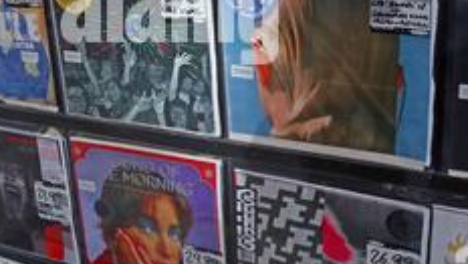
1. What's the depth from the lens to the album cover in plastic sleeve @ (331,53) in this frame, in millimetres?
1349
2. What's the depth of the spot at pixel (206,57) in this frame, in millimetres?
1452
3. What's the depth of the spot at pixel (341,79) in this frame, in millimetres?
1352
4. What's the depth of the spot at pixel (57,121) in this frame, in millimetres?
1640
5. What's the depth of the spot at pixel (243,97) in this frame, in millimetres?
1448
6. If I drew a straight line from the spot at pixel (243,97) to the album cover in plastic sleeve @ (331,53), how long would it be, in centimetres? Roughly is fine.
18
